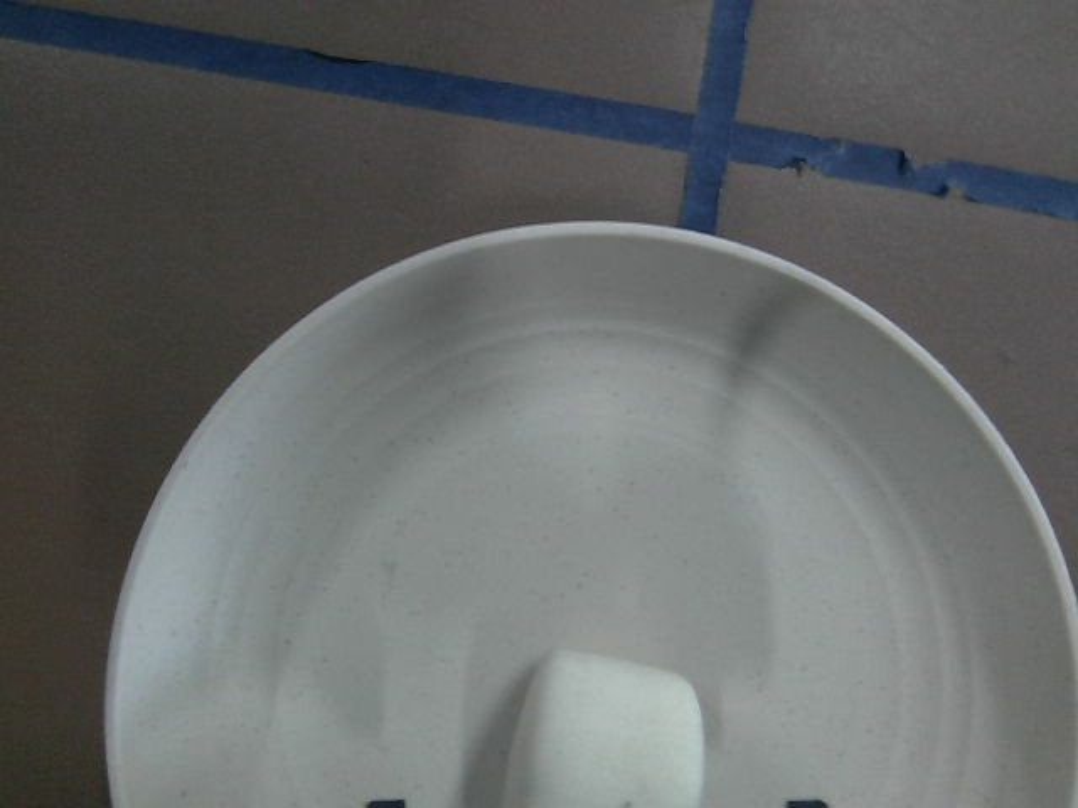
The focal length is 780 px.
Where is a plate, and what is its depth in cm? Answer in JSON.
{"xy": [507, 423], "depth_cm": 18.3}
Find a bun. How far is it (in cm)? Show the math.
Pixel: (607, 729)
Edge pixels: (516, 729), (703, 729)
Size in pixels = 703 - 516 = 187 px
Physical size ≈ 3.8 cm
Distance = focal length * physical size / size in pixels = 780 * 3.8 / 187 = 15.9 cm
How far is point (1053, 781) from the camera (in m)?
0.16
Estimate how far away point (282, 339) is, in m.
0.16
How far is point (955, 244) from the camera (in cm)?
19.1
